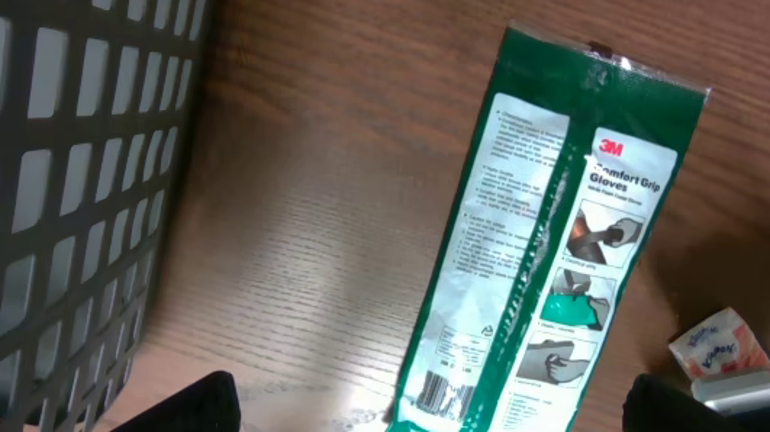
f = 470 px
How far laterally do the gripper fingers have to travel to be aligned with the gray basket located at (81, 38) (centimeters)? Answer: I'd say 10.9 cm left.
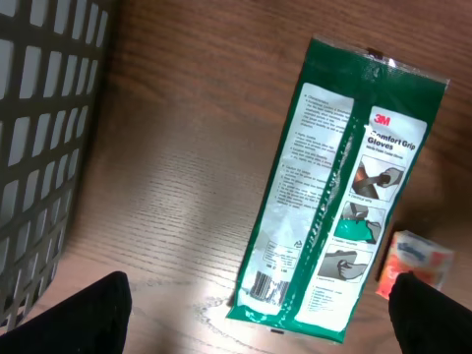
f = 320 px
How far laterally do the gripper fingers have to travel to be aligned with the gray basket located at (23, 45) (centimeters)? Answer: I'd say 10.9 cm left.
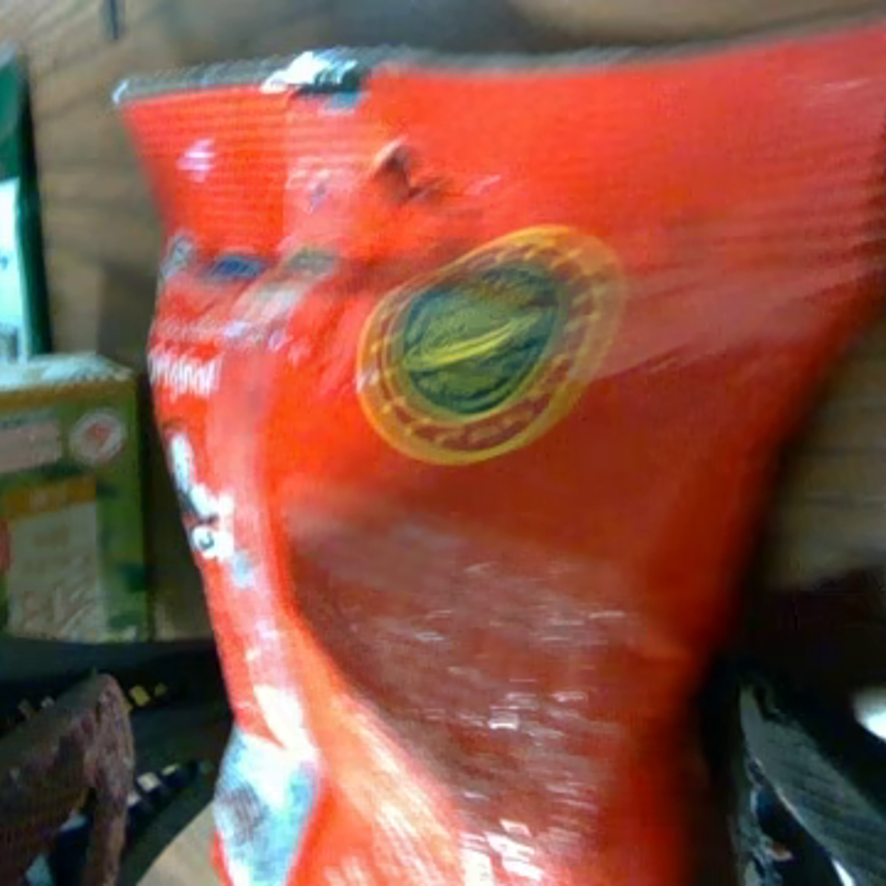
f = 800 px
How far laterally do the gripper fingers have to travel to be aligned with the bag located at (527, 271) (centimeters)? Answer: I'd say 1.5 cm right.
